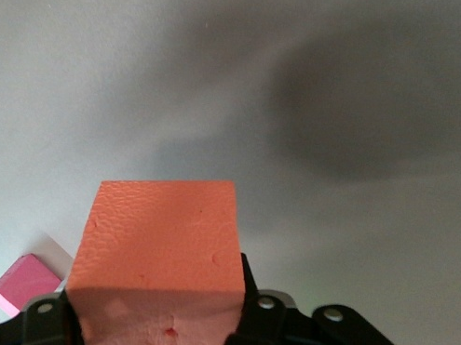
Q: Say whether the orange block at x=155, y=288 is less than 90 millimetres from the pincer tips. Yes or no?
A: Yes.
